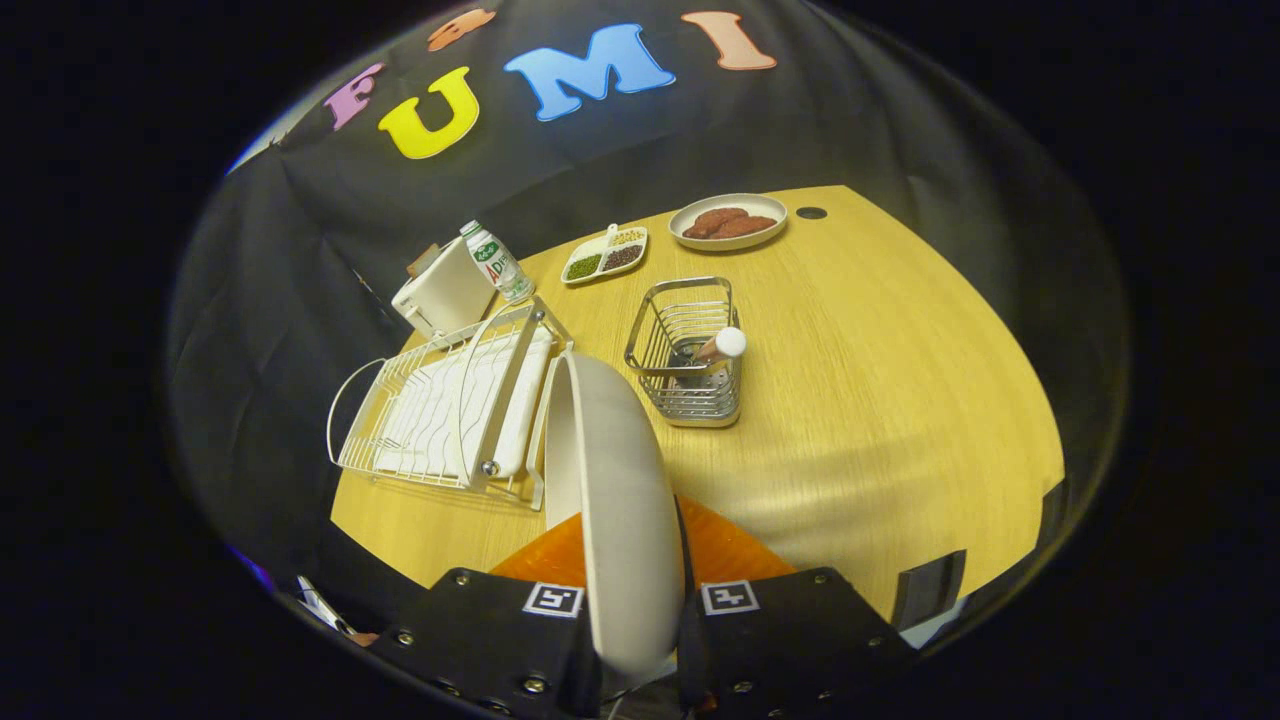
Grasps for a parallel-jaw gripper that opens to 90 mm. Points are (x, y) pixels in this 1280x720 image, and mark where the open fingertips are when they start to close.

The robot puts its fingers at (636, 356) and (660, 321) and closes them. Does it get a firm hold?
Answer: No

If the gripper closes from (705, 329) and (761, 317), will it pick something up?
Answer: Yes

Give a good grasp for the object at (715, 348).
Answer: [[657, 379], [749, 375]]

